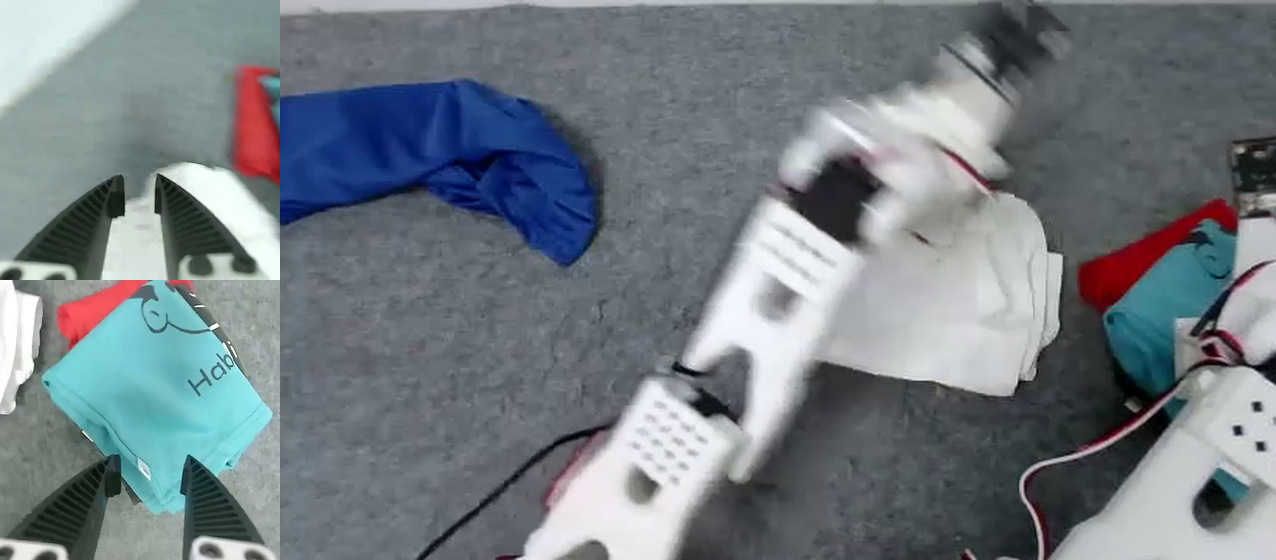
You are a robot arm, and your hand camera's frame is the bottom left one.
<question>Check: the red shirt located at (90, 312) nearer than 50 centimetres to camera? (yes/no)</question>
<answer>Yes</answer>
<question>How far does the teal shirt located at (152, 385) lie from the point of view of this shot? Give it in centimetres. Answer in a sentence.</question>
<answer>The teal shirt located at (152, 385) has a depth from the camera of 19.7 centimetres.</answer>
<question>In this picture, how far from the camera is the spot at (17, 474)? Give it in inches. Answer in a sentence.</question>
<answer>The depth of the spot at (17, 474) is 9.3 inches.</answer>
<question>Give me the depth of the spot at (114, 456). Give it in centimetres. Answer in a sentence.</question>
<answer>The estimated depth of the spot at (114, 456) from the camera is 12.8 centimetres.</answer>
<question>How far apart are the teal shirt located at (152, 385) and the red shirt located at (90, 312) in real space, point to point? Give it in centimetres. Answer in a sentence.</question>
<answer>As the crow flies, the teal shirt located at (152, 385) to the red shirt located at (90, 312) is 8.6 centimetres.</answer>
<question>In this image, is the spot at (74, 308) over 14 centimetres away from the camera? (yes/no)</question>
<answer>Yes</answer>
